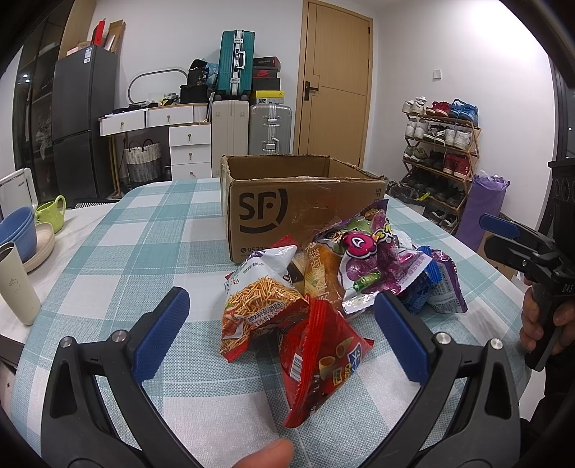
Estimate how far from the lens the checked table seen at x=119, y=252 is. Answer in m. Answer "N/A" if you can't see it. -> 0.262 m
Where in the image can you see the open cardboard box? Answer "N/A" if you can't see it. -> x=302, y=205
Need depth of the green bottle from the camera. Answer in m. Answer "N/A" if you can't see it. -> N/A
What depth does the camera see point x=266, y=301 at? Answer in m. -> 0.146 m
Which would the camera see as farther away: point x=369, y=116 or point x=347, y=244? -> point x=369, y=116
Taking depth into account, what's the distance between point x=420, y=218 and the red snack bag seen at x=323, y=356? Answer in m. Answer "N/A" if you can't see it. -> 0.463 m
